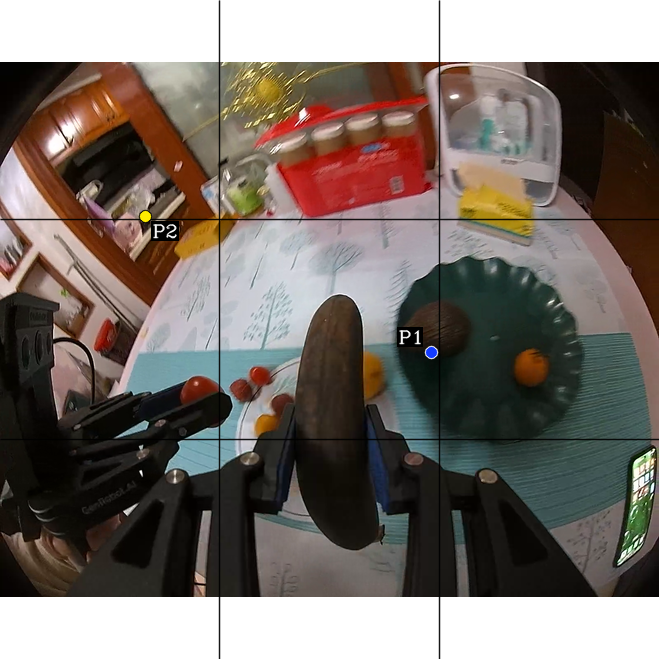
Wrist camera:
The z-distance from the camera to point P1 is twenty-four centimetres.
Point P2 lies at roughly one hundred thirteen centimetres from the camera.
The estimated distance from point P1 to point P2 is one hundred seventy-eight centimetres.
